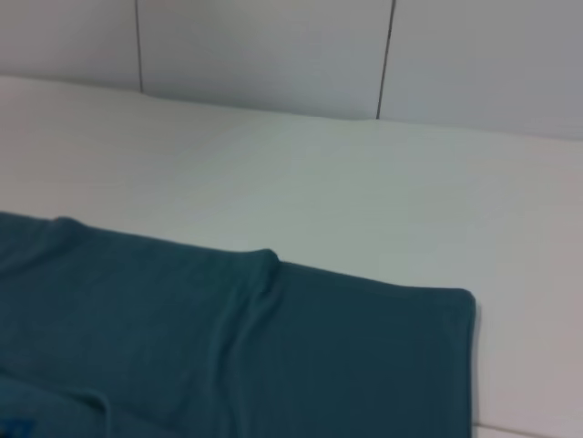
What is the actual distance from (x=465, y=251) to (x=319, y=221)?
0.459 ft

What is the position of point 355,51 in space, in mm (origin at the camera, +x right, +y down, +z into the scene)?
(88, -254, 829)

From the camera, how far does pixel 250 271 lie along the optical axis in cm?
44.6

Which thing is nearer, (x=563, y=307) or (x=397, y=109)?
(x=563, y=307)

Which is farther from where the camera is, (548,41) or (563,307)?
(548,41)

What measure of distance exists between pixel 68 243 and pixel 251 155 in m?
0.288

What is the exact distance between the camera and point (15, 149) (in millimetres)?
671

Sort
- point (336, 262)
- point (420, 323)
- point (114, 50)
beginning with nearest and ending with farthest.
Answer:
point (420, 323)
point (336, 262)
point (114, 50)

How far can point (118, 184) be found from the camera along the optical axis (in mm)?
594

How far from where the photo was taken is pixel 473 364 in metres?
0.365

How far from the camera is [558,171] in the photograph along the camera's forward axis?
2.373 feet

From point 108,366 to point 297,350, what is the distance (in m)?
0.118

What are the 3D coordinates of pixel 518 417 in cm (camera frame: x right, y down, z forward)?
(12.9, 11.4, 32.5)

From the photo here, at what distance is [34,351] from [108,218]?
0.192m

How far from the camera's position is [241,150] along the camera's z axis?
2.376 feet

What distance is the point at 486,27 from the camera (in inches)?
30.97

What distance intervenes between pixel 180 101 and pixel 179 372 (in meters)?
0.658

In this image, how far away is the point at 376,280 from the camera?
452 millimetres

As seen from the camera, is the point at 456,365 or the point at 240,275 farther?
the point at 240,275

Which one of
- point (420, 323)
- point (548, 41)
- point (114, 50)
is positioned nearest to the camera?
point (420, 323)

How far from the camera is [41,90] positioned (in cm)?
91.5

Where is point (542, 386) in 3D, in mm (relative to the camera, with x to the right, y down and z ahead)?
(154, 104, 351)

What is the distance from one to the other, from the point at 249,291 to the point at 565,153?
578 mm
